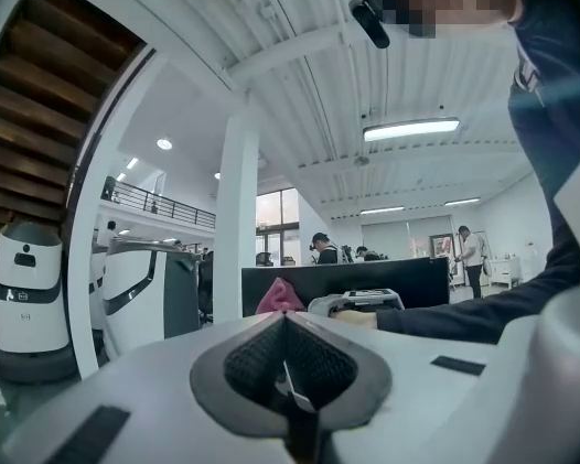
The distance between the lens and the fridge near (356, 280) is 11 in.
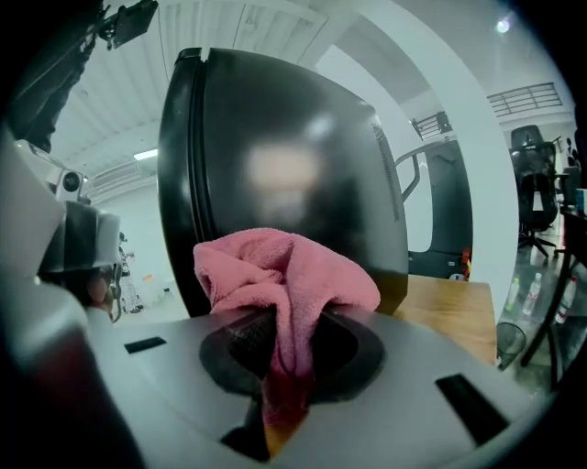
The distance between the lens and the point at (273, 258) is 4 in.
